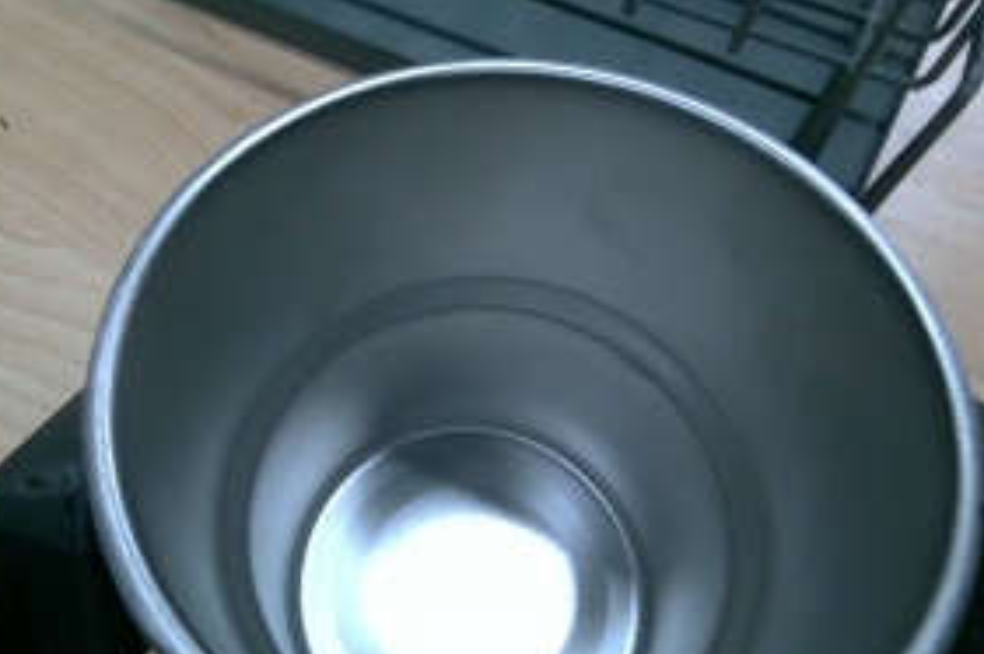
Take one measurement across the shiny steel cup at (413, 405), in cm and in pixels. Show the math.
True span ≈ 6.8 cm
Edge pixels: (89, 405), (968, 405)
Span in the image = 968 − 89 = 879 px
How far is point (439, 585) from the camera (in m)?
0.109
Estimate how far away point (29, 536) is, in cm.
6.5
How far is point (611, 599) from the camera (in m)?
0.106
